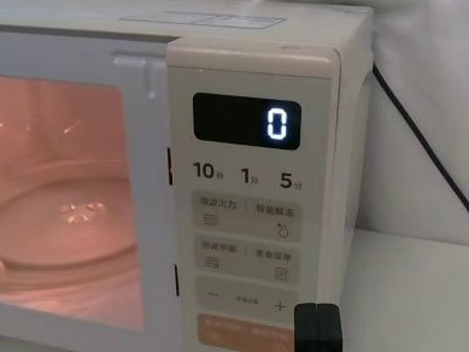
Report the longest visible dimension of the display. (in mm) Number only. 51
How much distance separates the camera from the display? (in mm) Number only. 224
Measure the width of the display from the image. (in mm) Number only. 23
